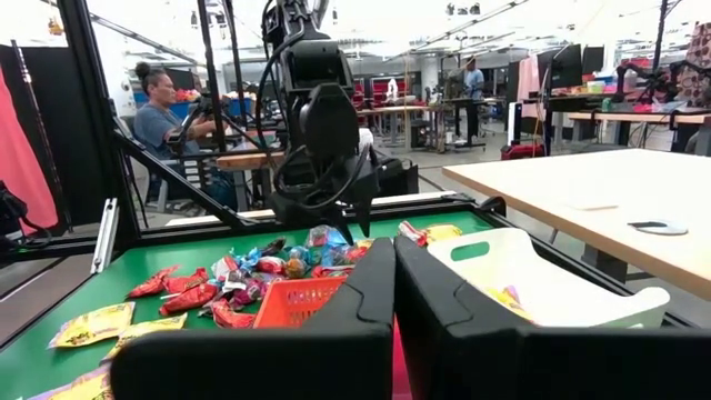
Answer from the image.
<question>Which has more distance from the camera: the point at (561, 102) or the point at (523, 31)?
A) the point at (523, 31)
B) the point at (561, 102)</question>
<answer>A</answer>
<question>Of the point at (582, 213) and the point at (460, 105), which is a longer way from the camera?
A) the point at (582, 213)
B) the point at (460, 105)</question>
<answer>B</answer>
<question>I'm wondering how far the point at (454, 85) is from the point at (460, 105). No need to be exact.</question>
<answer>1 ft</answer>
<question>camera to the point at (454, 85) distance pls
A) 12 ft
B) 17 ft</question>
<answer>B</answer>
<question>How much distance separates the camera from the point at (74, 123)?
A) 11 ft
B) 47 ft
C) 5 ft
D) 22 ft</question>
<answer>A</answer>
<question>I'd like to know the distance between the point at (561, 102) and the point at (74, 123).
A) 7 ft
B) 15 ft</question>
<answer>B</answer>
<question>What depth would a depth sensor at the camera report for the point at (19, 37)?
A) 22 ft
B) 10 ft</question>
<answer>B</answer>
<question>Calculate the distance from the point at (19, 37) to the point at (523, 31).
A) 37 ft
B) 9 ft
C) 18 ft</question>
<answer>C</answer>
